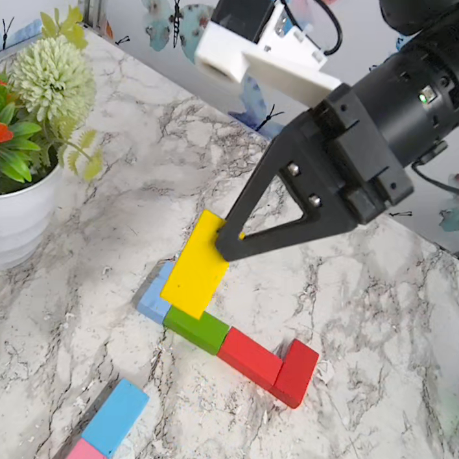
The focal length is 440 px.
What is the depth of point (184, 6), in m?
0.70
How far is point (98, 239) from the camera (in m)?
0.47
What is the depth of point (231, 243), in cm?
25.4
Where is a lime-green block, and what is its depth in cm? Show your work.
Pixel: (203, 331)
Opposite edges: (169, 309), (222, 341)
Apparent span = √((222 − 169)² + (341 − 309)²) = 62 px
Actual span ≈ 6.0 cm
Depth = focal length × actual span / apparent span = 440 × 6.0 / 62 = 42.6 cm
